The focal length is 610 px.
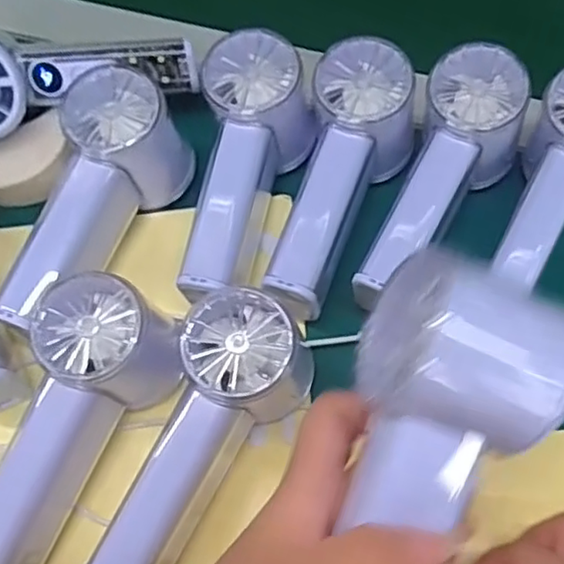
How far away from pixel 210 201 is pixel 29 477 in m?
0.17

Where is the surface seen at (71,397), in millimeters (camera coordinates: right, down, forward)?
(-98, 58, 305)

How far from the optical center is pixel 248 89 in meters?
0.38

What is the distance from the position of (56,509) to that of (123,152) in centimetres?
19.2

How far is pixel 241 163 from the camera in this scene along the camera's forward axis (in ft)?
1.19

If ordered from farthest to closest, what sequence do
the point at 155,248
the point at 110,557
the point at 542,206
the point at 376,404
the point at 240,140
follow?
the point at 155,248 > the point at 240,140 > the point at 542,206 > the point at 110,557 > the point at 376,404

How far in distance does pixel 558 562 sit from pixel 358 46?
0.29 m

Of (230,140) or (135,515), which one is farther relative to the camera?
(230,140)

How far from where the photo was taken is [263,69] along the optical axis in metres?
0.38

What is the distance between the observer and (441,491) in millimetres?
188

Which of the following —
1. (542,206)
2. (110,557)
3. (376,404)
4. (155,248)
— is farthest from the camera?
(155,248)

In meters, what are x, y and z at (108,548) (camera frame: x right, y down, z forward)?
(-0.077, 0.122, 0.273)

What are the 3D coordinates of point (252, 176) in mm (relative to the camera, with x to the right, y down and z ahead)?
(-12, -53, 363)

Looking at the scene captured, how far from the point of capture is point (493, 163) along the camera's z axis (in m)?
0.36

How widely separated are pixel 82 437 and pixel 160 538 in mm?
68

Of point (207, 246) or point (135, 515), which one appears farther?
point (207, 246)

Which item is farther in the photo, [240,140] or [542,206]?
[240,140]

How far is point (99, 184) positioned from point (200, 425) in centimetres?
15.4

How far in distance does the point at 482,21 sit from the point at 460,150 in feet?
3.09

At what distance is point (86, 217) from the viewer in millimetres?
367

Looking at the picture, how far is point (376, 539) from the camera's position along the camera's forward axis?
0.17 m

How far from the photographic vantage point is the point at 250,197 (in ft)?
1.18

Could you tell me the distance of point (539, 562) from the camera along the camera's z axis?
0.21m
